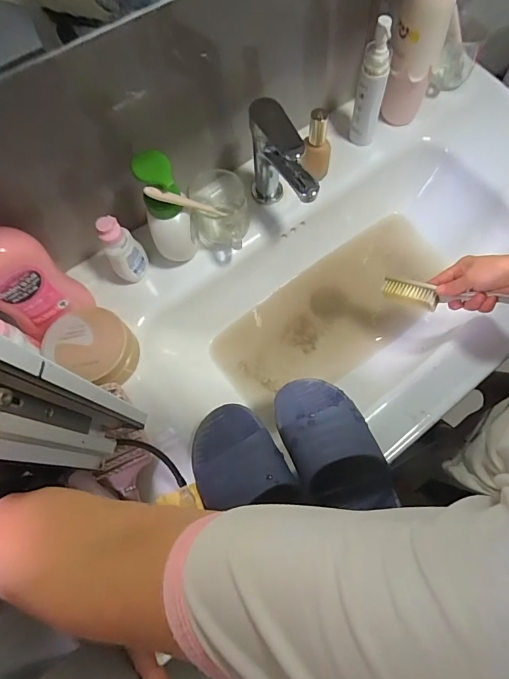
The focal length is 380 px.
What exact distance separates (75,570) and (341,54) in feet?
2.486

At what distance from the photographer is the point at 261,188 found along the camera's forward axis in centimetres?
65.0

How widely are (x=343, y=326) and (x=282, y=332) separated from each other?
4.33 inches

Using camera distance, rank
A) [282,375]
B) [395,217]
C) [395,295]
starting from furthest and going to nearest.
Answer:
[395,217], [282,375], [395,295]

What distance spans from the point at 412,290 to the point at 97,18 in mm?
635

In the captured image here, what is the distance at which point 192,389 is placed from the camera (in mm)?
606

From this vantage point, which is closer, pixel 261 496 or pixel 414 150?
pixel 261 496

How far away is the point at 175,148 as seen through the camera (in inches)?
25.79

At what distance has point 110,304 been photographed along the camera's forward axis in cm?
59.8

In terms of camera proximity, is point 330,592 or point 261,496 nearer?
point 330,592

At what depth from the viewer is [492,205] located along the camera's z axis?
64.3 cm

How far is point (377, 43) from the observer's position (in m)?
0.538

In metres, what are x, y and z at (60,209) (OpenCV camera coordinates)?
(-0.267, -0.178, 0.600)

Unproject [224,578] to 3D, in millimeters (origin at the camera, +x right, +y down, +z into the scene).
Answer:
(-12, 99, 154)

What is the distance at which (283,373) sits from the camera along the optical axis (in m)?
0.656

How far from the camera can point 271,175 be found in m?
0.636

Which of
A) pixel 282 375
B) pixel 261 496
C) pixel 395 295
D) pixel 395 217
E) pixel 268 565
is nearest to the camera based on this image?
pixel 268 565

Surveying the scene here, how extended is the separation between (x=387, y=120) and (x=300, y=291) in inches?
13.18

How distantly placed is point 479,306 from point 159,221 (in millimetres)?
445

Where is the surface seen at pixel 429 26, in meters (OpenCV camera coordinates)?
(0.249, -0.435, 0.546)

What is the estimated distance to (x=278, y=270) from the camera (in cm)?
69.8

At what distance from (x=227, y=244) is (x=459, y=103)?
1.719 feet

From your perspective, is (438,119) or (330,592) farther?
(438,119)
